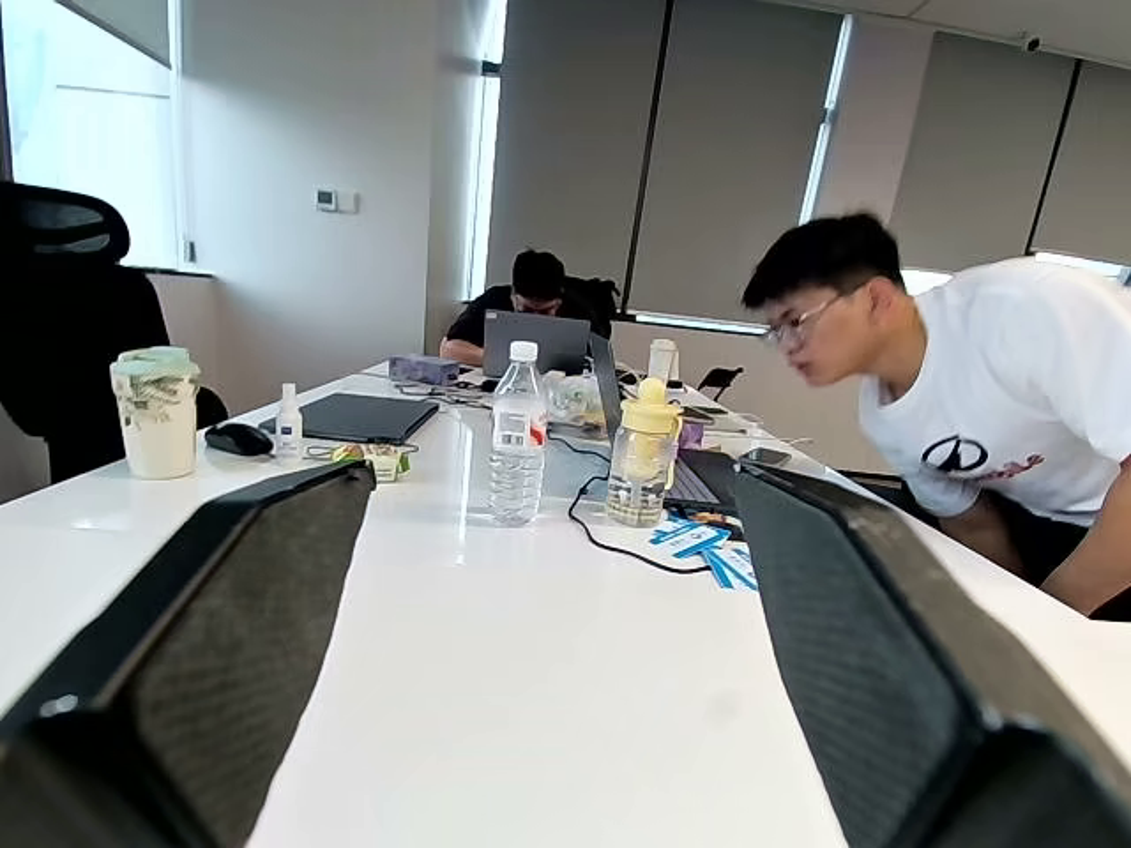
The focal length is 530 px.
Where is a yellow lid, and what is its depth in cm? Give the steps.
Location: (651, 417)
Endpoints: (624, 406), (679, 406)
Span in pixels = 679 - 624 = 55 px
True span ≈ 7.3 cm
Depth = focal length * true span / span in pixels = 530 * 7.3 / 55 = 70.3 cm
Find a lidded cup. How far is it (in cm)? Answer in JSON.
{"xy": [158, 408], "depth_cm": 65.5}
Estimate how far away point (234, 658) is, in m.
0.061
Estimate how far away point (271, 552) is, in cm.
6.9
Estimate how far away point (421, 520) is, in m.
0.651
